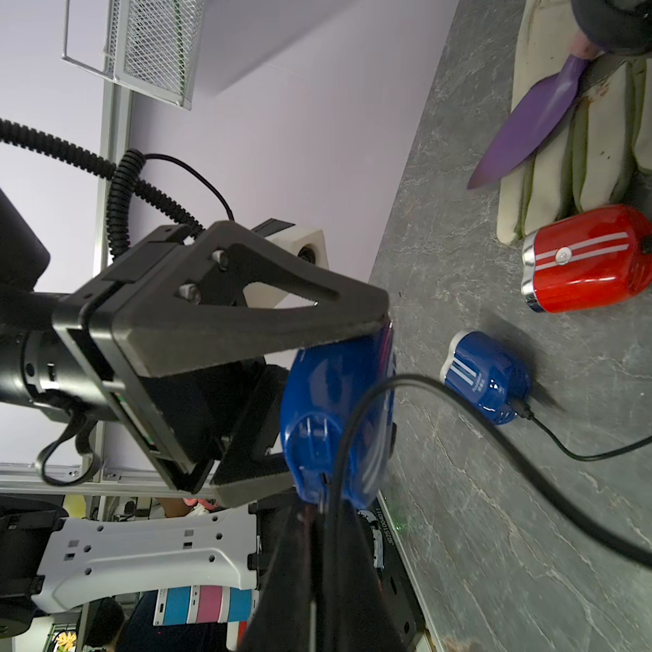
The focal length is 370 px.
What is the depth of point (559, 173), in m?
0.259
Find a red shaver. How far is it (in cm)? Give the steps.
Location: (586, 263)
Opposite edges: (581, 214), (595, 307)
Apparent size = sqrt((595 - 581)**2 + (307 - 214)**2) = 94 px
Physical size ~ 5.2 cm
Distance from the camera = focal length * physical size / apparent size = 370 * 5.2 / 94 = 20.5 cm
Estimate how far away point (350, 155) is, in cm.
53.5
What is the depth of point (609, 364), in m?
0.219
